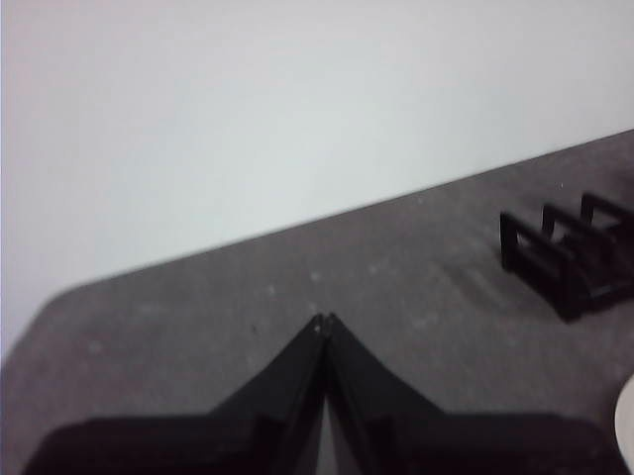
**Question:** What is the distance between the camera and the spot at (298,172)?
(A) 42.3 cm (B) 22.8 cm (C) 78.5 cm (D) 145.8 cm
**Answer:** (C) 78.5 cm

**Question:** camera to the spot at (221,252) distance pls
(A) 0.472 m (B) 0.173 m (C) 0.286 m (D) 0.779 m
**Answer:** (D) 0.779 m

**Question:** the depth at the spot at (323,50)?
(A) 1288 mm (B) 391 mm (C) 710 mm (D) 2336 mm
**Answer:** (C) 710 mm

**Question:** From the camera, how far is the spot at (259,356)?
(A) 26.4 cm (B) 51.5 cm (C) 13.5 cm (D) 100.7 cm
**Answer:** (B) 51.5 cm

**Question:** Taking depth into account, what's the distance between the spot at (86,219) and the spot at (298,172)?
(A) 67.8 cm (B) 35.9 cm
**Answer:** (B) 35.9 cm

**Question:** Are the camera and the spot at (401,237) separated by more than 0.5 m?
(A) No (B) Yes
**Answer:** (B) Yes

